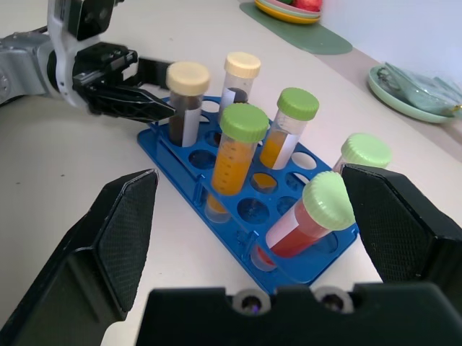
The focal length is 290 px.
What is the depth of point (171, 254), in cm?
24.6
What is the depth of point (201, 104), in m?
0.252
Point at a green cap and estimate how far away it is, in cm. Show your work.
Pixel: (244, 122)
Edge pixels: (221, 117), (266, 128)
Apparent span = sqrt((266 - 221)^2 + (128 - 117)^2) = 46 px
Physical span: about 3.2 cm
Distance = focal length * physical span / apparent span = 290 * 3.2 / 46 = 20.2 cm
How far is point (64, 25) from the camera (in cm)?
22.7
